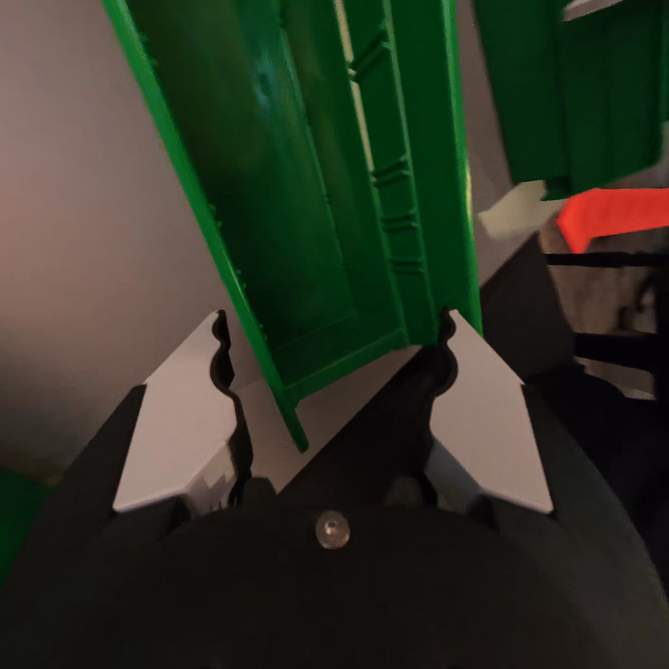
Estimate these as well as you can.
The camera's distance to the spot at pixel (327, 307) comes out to 183 millimetres.
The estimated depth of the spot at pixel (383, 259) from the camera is 154 millimetres.
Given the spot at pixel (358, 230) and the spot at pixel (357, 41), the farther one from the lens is the spot at pixel (358, 230).
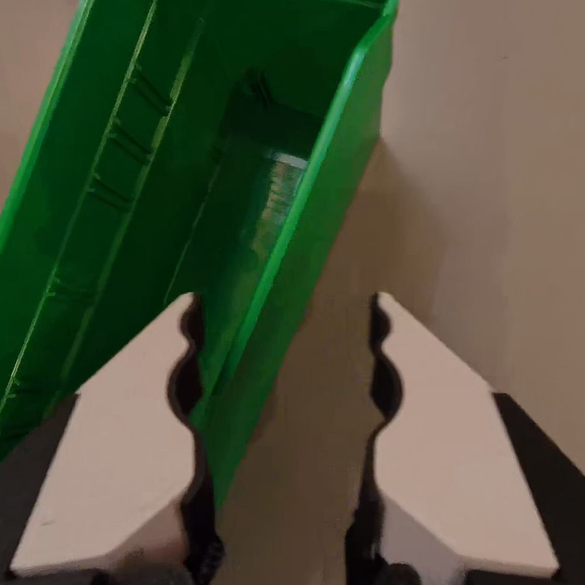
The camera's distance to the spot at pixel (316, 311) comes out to 233 millimetres.
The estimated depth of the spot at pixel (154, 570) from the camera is 61 millimetres.
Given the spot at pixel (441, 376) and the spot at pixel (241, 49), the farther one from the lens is the spot at pixel (241, 49).
